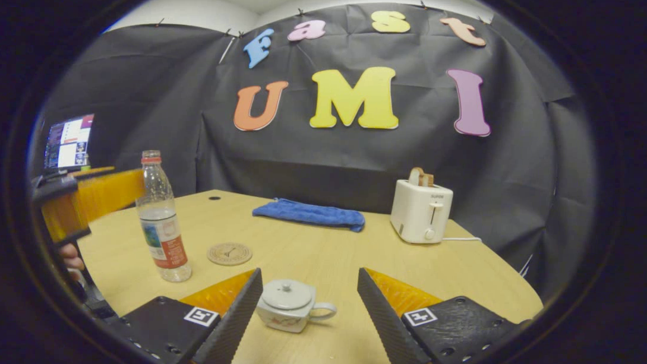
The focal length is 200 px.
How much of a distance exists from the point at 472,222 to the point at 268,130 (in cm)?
99.2

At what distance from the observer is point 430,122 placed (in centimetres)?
56.8

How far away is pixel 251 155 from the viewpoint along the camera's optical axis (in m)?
0.867

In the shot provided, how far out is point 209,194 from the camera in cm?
84.0

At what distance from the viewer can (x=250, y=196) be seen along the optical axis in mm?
872

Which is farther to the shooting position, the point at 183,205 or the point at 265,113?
the point at 265,113

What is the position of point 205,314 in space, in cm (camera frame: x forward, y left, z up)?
(5.5, 5.5, -7.1)

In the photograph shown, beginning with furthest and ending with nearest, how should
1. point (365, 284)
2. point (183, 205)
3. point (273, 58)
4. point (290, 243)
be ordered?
1. point (273, 58)
2. point (183, 205)
3. point (290, 243)
4. point (365, 284)

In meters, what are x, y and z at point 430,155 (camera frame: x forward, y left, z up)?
(0.592, -0.381, 0.109)

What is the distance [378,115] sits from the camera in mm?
657

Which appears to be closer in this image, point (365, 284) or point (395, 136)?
point (365, 284)

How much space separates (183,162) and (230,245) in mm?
854

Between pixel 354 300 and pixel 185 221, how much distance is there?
0.532m

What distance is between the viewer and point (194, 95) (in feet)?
2.839

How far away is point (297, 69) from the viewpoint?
0.779 metres

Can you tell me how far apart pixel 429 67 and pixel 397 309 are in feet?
2.794

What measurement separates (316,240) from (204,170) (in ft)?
2.892

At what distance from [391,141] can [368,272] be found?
612 millimetres

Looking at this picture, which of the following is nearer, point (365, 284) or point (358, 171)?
point (365, 284)

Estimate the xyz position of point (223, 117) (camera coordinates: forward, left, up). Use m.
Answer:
(0.908, 0.560, 0.423)

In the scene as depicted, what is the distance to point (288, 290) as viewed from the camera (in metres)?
0.172

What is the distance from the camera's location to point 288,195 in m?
0.821

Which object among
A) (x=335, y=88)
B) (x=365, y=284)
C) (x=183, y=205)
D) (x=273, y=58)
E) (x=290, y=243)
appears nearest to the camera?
(x=365, y=284)
